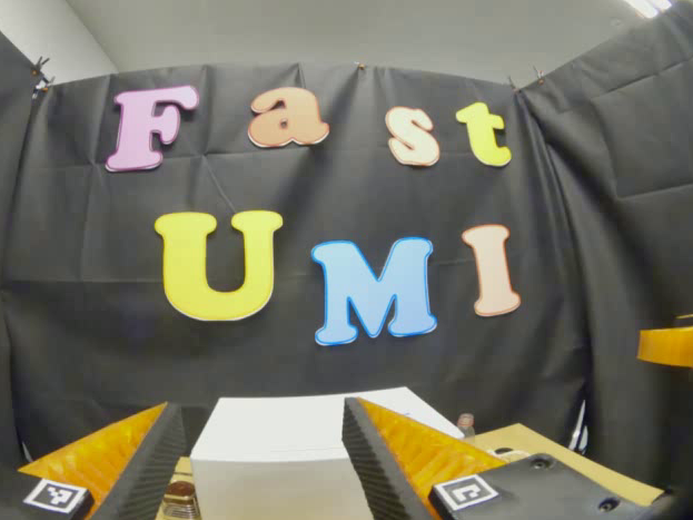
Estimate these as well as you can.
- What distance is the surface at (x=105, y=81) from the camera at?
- Looks like 0.883 m.
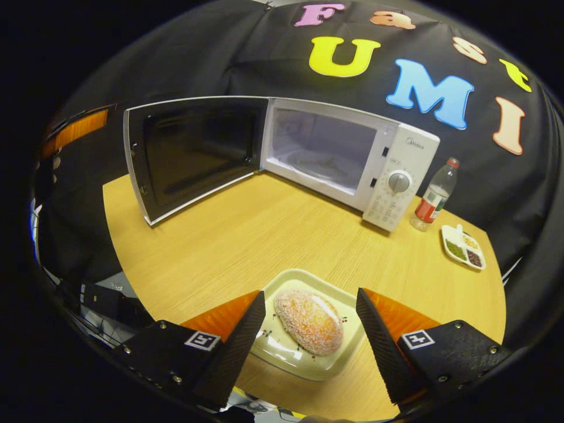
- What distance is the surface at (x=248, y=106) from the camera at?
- Looks like 0.362 m.
